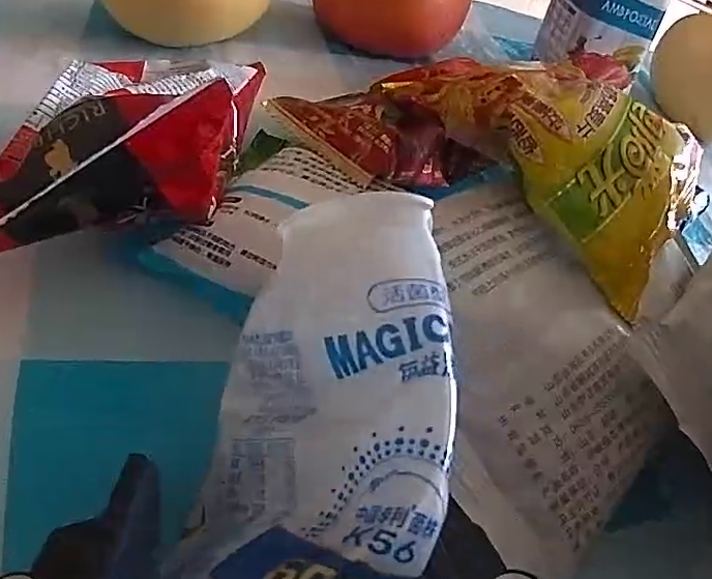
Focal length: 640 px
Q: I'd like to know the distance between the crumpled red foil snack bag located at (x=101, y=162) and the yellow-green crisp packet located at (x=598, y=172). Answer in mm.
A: about 124 mm
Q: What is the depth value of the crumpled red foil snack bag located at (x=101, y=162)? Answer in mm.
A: about 127 mm
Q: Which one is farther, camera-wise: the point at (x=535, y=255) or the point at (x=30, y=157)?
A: the point at (x=535, y=255)
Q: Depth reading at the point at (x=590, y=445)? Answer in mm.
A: about 137 mm
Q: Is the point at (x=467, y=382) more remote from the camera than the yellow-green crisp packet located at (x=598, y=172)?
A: no
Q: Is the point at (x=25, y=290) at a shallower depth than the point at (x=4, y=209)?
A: no
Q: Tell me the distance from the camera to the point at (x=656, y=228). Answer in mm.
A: about 163 mm
